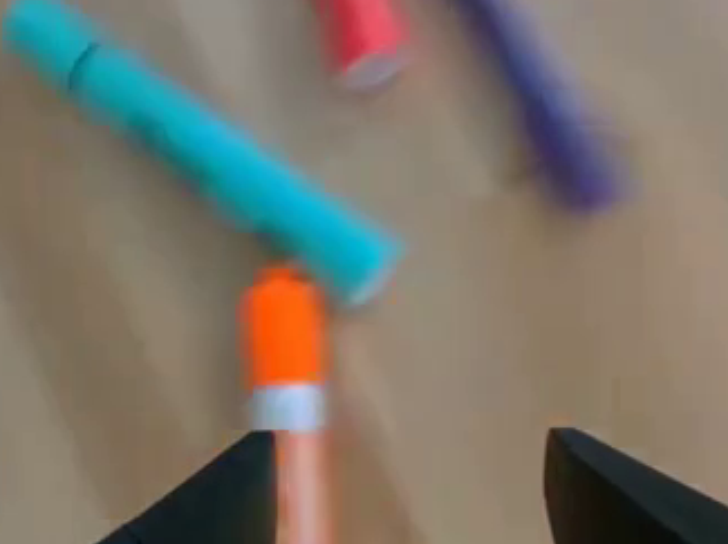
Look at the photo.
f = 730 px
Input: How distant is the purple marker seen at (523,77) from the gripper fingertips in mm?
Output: 116
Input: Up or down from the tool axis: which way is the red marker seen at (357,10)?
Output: up
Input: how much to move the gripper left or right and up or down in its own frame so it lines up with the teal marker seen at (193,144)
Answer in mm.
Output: 52 to the left; 38 up
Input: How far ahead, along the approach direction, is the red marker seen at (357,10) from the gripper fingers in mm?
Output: 98
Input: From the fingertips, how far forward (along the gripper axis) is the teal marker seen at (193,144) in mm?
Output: 95
